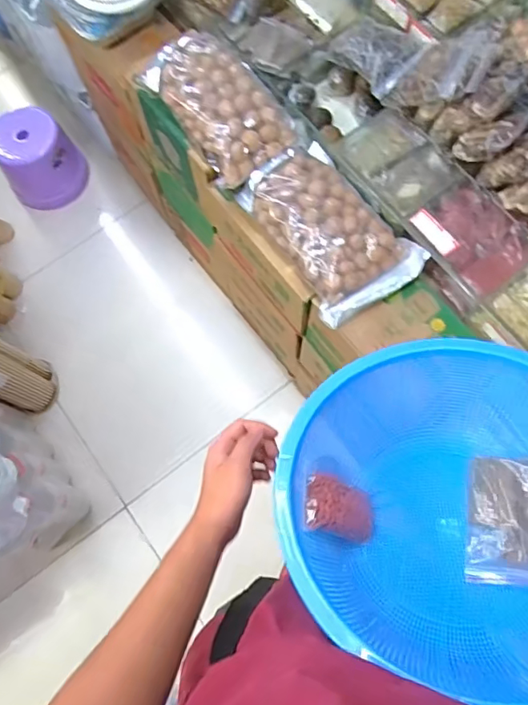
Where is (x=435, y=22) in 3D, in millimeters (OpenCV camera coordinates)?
(302, -581, 919)

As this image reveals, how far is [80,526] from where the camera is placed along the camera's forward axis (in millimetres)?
1409

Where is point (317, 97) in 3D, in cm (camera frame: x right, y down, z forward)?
(11.0, -52.3, 107.1)

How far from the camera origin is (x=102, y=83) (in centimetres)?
122.6

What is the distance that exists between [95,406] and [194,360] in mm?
409

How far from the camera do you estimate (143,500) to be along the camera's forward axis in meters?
1.454

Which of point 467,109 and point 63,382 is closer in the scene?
point 467,109

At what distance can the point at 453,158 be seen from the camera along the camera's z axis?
3.061ft

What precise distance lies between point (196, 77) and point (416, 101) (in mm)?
404

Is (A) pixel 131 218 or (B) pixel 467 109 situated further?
(A) pixel 131 218

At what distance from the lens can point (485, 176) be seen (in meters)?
0.914

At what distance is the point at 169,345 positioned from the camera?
1.994 metres

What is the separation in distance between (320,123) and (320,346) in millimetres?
451

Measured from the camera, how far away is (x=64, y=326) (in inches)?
68.13

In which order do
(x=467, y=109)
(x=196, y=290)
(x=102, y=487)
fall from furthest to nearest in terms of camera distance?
(x=196, y=290), (x=102, y=487), (x=467, y=109)

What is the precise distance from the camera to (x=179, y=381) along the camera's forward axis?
2.029 m

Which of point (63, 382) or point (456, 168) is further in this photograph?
point (63, 382)

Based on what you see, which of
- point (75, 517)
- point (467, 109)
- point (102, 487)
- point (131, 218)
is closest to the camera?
point (467, 109)

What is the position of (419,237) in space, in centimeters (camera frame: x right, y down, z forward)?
(27.3, -20.1, 91.4)

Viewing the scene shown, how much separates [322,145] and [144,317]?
1116 millimetres

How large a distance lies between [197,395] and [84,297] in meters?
0.581

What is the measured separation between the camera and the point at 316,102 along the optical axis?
3.508ft

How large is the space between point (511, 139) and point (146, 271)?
4.292 feet
